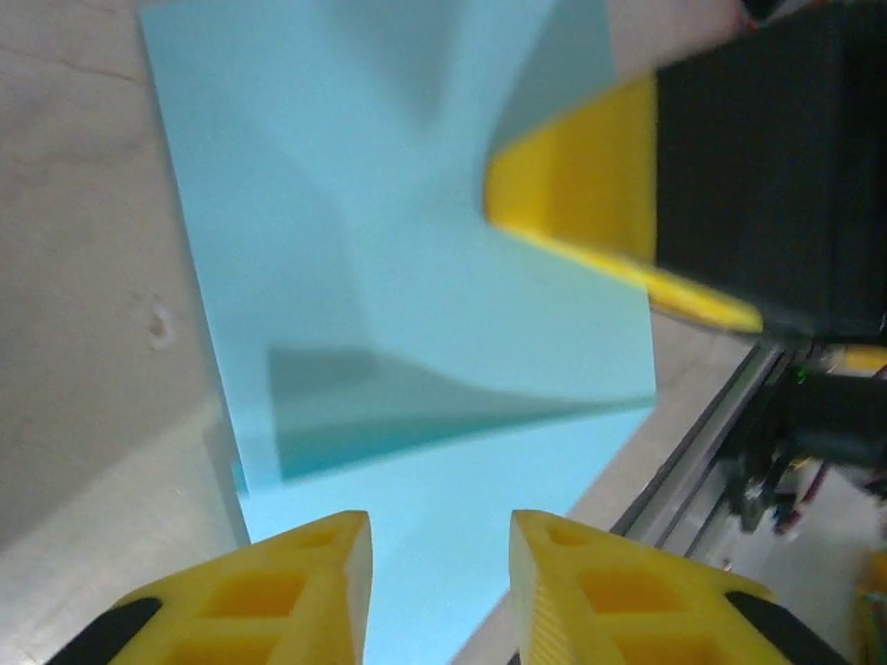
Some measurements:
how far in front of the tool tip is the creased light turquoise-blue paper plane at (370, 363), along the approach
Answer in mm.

47

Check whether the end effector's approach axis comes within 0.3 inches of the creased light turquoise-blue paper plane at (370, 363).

No

